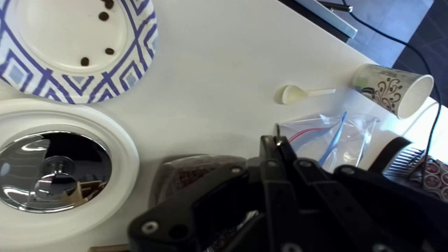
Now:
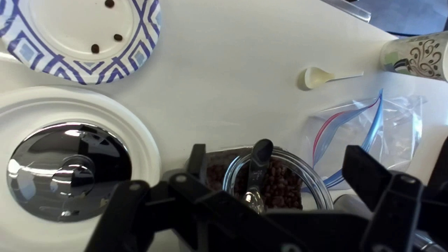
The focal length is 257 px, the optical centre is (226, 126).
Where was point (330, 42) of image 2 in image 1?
[312, 62]
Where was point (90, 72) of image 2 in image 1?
[80, 93]
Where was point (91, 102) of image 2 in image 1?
[78, 114]
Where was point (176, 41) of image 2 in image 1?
[168, 55]
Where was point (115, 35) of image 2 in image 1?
[107, 49]
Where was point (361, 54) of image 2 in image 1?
[337, 74]
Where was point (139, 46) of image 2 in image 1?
[131, 67]
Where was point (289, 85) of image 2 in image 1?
[267, 100]
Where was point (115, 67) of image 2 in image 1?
[106, 87]
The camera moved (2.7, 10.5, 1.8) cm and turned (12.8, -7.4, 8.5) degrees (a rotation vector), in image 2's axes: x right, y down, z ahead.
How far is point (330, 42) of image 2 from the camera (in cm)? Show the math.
In image 1: (312, 62)
Lens distortion: small
Corrected for the turn = (312, 62) rotated by (-12.8, 7.4, -8.5) degrees = (340, 104)
Parallax in y = 104 - 42 = 62 px
Pixels from centre = 104 - 126 = -22 px
Depth = (focal length * move down - pixels from centre * move ahead) / parallax = (257 * 10.5 - (-22) * 1.8) / 62 = (2698.5 - (-39.6)) / 62 = 2738.1 / 62 = 44.2 cm
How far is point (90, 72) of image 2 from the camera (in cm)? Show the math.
In image 1: (80, 93)
Lens distortion: small
Corrected for the turn = (80, 93) rotated by (-12.8, 7.4, -8.5) degrees = (122, 169)
Parallax in y = 169 - 72 = 97 px
Pixels from centre = 169 - 126 = 43 px
Depth = (focal length * move down - pixels from centre * move ahead) / parallax = (257 * 10.5 - 43 * 1.8) / 97 = (2698.5 - 77.4) / 97 = 2621.1 / 97 = 27.0 cm
